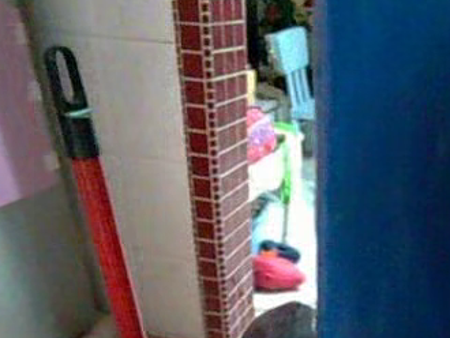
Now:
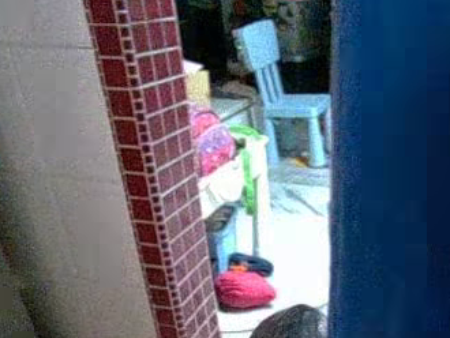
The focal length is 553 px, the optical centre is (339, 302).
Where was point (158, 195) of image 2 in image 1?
[218, 176]
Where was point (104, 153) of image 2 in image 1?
[174, 135]
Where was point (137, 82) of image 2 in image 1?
[210, 75]
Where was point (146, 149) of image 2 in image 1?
[212, 134]
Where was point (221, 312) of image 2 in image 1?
[254, 291]
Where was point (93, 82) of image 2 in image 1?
[172, 72]
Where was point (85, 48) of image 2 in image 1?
[167, 43]
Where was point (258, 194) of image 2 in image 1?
[292, 185]
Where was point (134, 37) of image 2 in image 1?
[212, 36]
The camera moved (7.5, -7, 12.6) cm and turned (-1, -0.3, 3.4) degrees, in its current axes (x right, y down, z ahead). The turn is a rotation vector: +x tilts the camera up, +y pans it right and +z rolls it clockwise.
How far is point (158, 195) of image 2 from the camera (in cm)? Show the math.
Same point in image 1: (218, 176)
Lens distortion: small
With the camera's turn undone = (218, 176) rotated by (1, 0.3, -3.4) degrees = (213, 173)
Disparity in x = 213 - 158 = 55 px
Pixels from centre = 213 - 339 = -126 px
Depth = (focal length · move right - pixels from centre · move ahead) / disparity = (553 · 7.5 - (-126) · 12.6) / 55 = (4147.5 - (-1587.6)) / 55 = 5735.1 / 55 = 104.3 cm
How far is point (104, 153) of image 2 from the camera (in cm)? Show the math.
Same point in image 1: (174, 135)
Lens distortion: small
With the camera's turn undone = (174, 135) rotated by (1, 0.3, -3.4) degrees = (166, 135)
Disparity in x = 166 - 104 = 62 px
Pixels from centre = 166 - 339 = -173 px
Depth = (focal length · move right - pixels from centre · move ahead) / disparity = (553 · 7.5 - (-173) · 12.6) / 62 = (4147.5 - (-2179.8)) / 62 = 6327.3 / 62 = 102.1 cm
